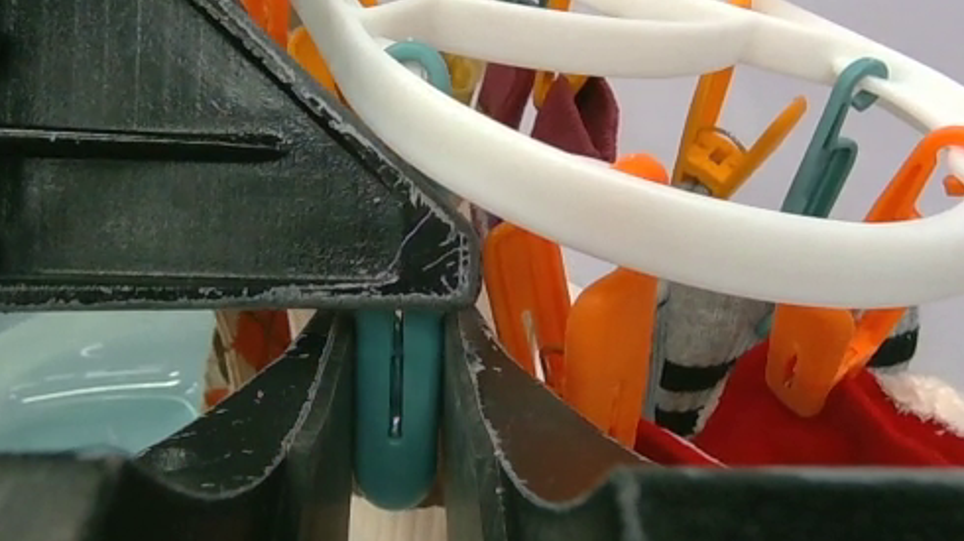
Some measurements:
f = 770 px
What's the distance between the gripper's fingertips and the teal plastic clip peg at pixel (396, 447) in cm? Format: JSON

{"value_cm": 3.4}

